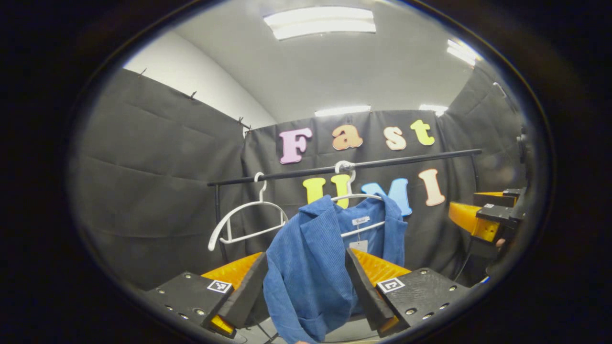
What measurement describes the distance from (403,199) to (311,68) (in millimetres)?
2184

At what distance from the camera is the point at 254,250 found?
39.96 inches

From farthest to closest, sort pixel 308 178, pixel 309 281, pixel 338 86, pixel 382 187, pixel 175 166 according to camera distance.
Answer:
pixel 338 86
pixel 308 178
pixel 382 187
pixel 175 166
pixel 309 281

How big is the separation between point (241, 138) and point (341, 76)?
1833 millimetres

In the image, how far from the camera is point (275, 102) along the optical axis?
2.383 meters

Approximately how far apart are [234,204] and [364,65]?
100.45 inches

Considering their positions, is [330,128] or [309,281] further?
[330,128]

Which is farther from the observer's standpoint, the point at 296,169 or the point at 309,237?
the point at 296,169

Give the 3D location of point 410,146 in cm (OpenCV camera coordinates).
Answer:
(76.3, -22.2, 90.3)

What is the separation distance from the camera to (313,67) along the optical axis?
5.583 ft

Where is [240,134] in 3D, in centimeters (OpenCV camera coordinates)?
(-62.9, -43.7, 135.6)

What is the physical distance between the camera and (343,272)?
0.814 ft

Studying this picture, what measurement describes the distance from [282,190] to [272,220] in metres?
0.264

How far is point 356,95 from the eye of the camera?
7.338 ft

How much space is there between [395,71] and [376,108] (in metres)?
1.022

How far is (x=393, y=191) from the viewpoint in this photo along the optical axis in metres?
0.892

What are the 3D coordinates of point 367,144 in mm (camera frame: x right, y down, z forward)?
(463, -251, 1050)

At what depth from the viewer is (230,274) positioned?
85 millimetres

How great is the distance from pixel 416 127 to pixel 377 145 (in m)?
0.392

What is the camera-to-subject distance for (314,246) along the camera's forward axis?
0.259 meters

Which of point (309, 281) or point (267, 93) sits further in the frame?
point (267, 93)

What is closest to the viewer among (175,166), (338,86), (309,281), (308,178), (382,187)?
(309,281)

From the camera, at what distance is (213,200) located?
93.4 centimetres
